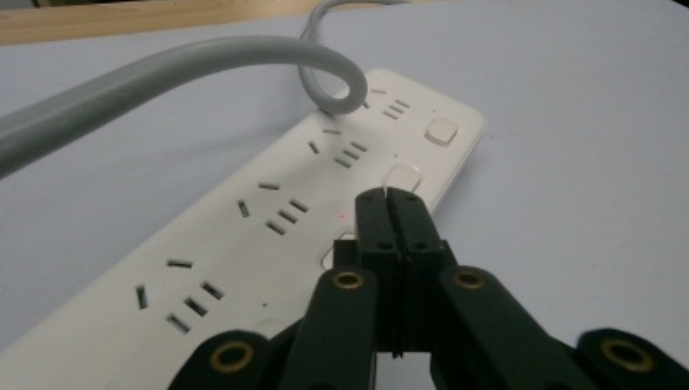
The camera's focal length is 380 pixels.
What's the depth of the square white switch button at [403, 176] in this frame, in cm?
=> It's roughly 15.3cm from the lens.
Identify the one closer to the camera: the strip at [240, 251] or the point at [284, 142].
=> That would be the strip at [240, 251].
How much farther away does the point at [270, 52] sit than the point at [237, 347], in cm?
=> Roughly 3.9cm.
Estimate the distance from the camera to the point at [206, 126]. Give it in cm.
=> 20.1cm.
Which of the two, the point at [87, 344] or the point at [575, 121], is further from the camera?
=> The point at [575, 121] is further away.
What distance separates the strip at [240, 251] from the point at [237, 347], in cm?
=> The distance is about 6.5cm.
